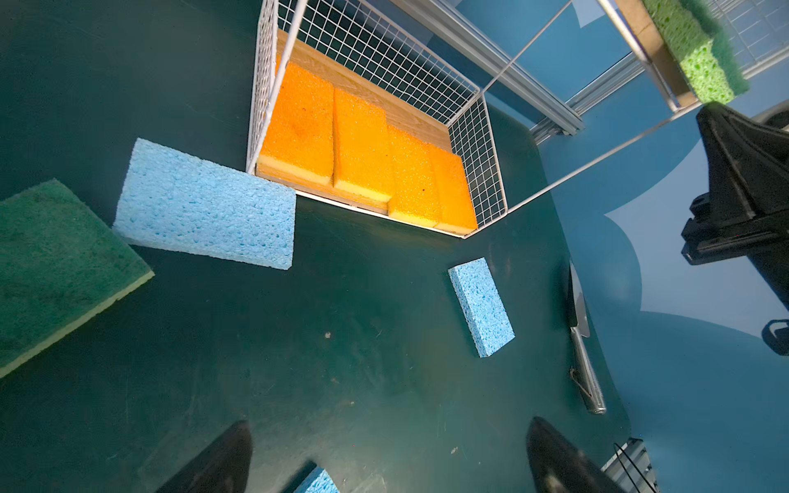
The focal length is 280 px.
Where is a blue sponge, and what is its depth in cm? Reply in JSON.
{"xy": [193, 206], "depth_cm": 21.0}
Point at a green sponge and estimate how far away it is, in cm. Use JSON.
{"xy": [70, 268], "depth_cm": 16.3}
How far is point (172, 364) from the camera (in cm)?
18.9
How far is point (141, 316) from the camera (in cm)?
18.7
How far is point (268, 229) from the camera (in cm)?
23.6
